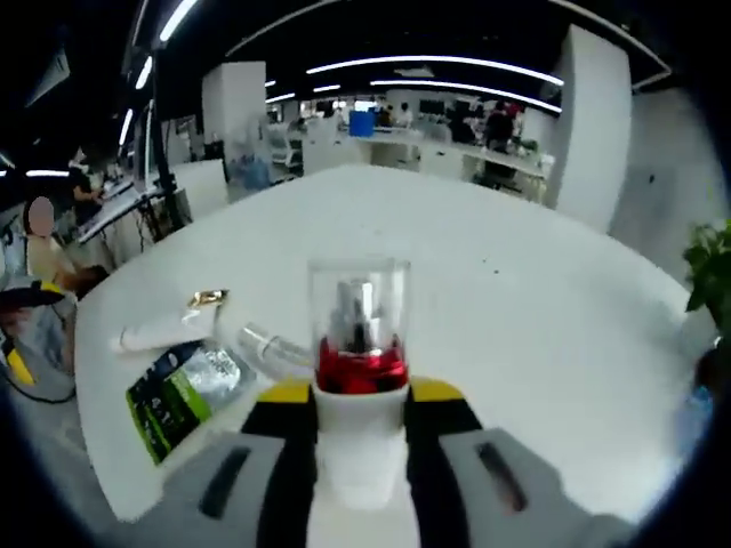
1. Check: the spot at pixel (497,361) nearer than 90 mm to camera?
no
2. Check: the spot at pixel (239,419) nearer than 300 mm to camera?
yes
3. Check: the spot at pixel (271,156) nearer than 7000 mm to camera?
yes
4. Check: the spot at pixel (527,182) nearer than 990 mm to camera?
no
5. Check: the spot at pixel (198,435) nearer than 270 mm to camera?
yes
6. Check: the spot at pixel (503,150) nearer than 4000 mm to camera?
yes
